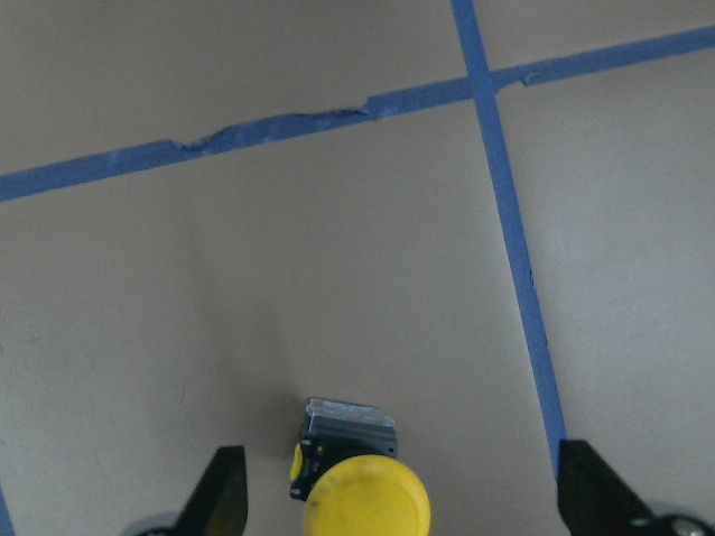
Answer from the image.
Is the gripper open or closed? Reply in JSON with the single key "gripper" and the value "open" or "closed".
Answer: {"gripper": "open"}
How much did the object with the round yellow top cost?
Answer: I can't tell its price from the photo.
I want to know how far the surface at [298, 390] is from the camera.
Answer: 8.8 in.
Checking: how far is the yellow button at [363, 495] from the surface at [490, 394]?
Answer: 4.2 in.
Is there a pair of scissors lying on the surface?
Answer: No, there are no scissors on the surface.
